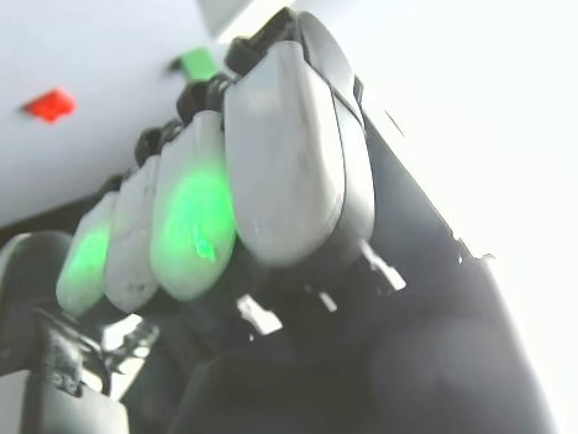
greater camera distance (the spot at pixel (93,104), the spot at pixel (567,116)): the spot at pixel (567,116)
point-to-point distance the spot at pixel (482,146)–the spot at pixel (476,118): 4 cm
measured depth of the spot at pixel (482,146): 59 cm
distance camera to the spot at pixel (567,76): 53 cm
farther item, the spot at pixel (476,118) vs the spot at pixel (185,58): the spot at pixel (476,118)
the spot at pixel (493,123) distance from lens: 58 cm
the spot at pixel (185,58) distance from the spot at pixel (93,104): 11 cm
